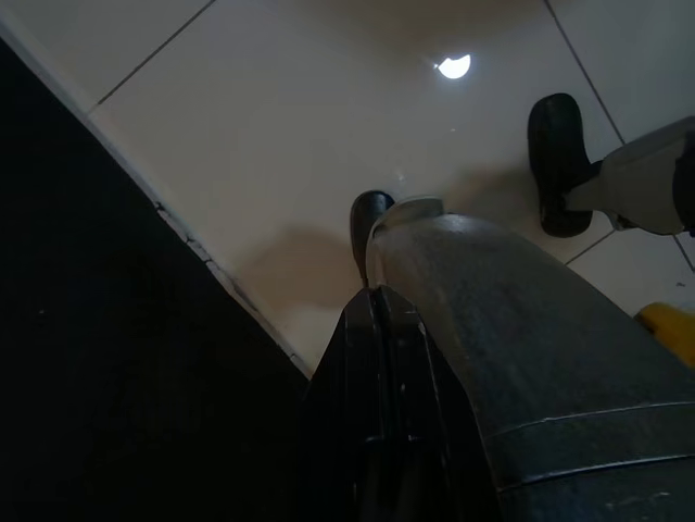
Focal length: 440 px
**How far away from the viewer does the spot at [220, 289] sit? Round it.**
Approximately 58 cm.

**When you look at this photo, can you tell me which of the two, the spot at [421, 436] or the spot at [533, 23], is positioned farther away from the camera that took it?**
The spot at [533, 23].

**Give me the range from the camera to the spot at [276, 339]. Round it.**
Approximately 61 cm.

**Give me the depth of the spot at [185, 246]. Round it.**
Approximately 57 cm.

**Estimate how far from the lens the spot at [276, 244] is. Round it.**
Approximately 59 cm.

